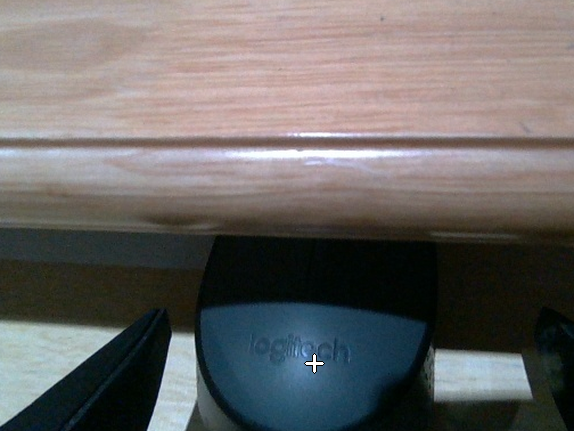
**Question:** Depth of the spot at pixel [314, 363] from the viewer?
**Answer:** 0.095 metres.

